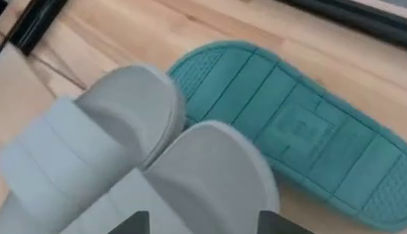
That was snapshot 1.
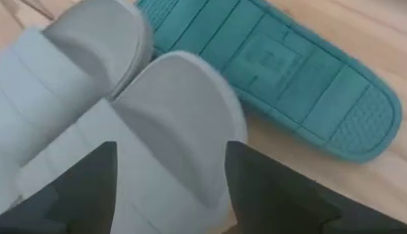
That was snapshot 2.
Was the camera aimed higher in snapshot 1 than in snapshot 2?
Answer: yes
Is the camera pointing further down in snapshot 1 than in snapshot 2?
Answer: no
